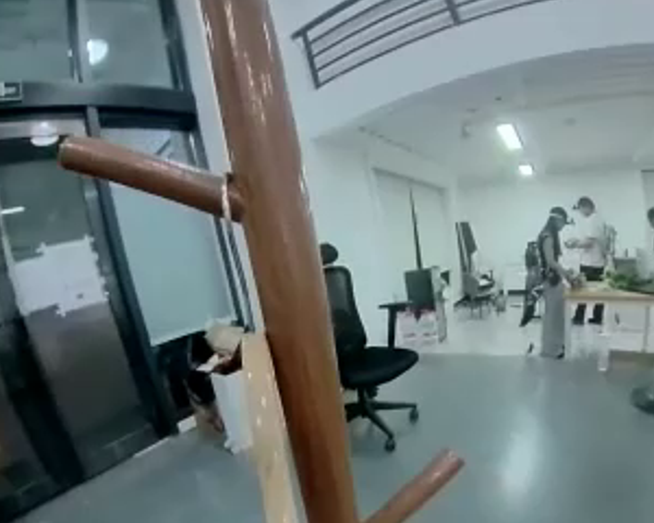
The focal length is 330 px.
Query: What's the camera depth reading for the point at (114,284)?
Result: approx. 222 cm
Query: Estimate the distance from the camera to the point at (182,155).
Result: approx. 305 cm
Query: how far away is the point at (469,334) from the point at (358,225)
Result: approx. 236 cm
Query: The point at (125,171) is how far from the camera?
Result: approx. 14 cm
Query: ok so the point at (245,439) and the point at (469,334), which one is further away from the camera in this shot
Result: the point at (469,334)
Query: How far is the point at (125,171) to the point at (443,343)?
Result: approx. 487 cm
